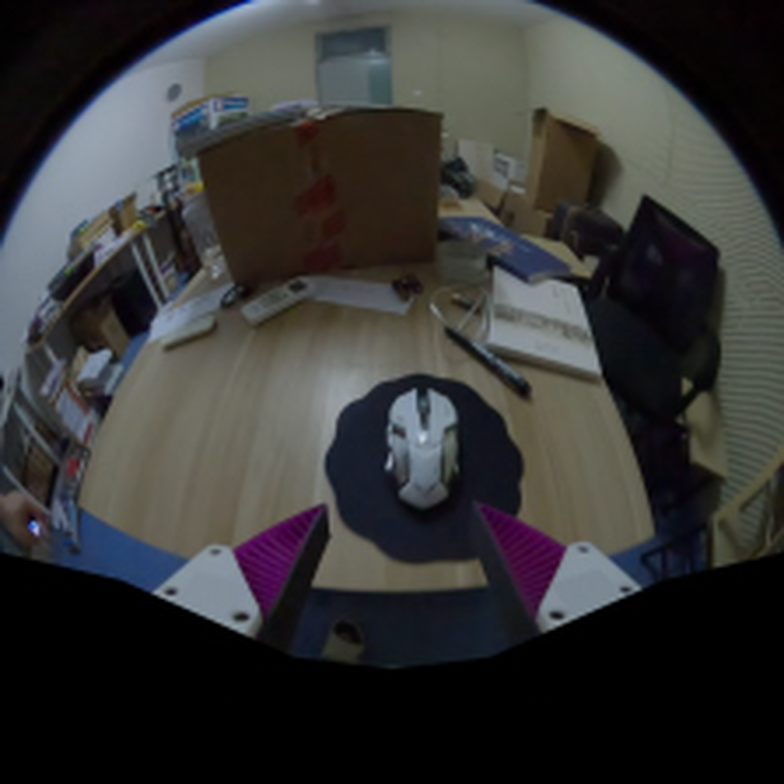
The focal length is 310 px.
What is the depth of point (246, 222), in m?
0.440
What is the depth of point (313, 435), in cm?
32.7
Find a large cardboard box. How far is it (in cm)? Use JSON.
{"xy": [348, 187], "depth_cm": 42.5}
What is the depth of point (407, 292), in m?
0.490
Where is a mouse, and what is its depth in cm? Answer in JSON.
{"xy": [421, 421], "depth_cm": 29.2}
